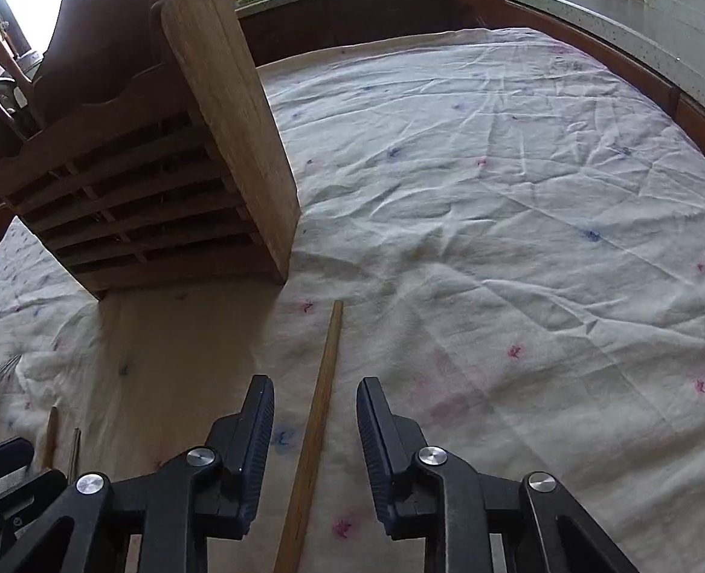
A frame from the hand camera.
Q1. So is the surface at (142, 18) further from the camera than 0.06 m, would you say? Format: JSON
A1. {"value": true}

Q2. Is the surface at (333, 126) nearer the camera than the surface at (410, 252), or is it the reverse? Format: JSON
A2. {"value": "surface at (410, 252)"}

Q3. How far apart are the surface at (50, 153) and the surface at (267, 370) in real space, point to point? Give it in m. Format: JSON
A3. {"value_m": 0.139}

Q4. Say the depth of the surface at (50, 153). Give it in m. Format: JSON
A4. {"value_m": 0.116}

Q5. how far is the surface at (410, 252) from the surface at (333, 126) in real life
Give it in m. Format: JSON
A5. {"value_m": 0.153}

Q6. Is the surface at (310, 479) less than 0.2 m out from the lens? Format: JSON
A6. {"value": true}

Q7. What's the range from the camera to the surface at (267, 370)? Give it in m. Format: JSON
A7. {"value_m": 0.151}

